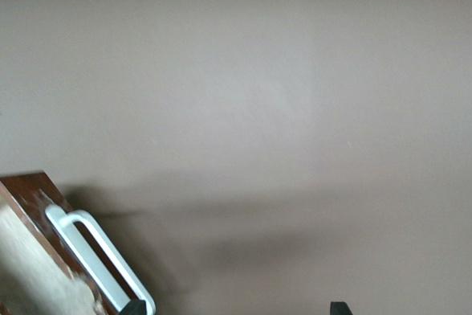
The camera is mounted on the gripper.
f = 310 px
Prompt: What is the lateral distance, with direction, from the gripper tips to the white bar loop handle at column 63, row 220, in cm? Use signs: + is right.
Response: -22.4

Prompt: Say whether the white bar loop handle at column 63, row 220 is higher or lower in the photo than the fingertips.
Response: Higher.

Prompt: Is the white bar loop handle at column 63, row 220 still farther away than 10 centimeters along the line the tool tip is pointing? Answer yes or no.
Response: Yes.

